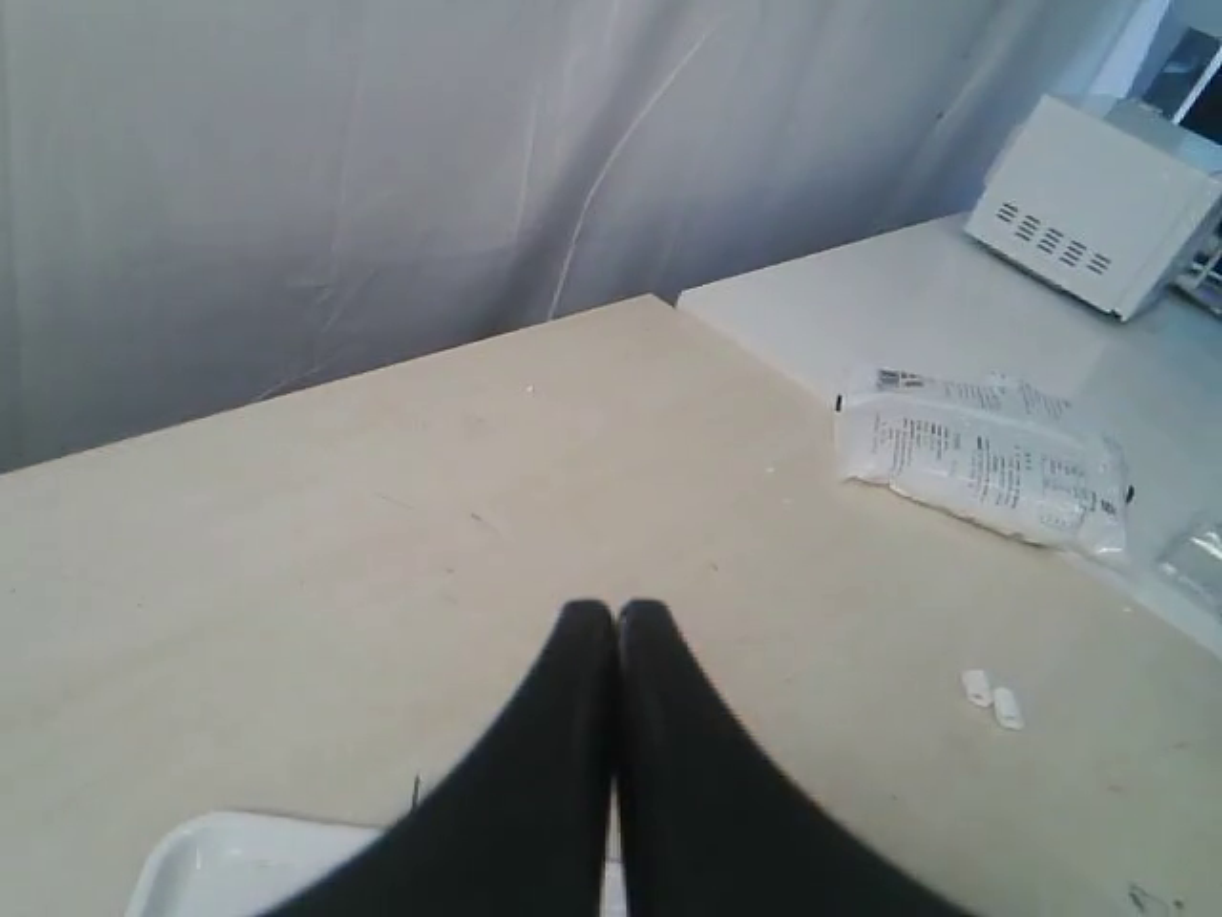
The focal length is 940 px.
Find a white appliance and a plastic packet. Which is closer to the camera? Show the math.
White appliance: pixel (1098, 201), depth ≈ 142.3 cm
Plastic packet: pixel (984, 461), depth ≈ 86.9 cm
Comparison: 86.9 < 142.3
Closer: plastic packet
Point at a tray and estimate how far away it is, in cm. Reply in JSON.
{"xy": [212, 862], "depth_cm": 42.9}
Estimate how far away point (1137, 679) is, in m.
0.775
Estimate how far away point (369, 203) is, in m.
0.812
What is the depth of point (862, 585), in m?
0.752
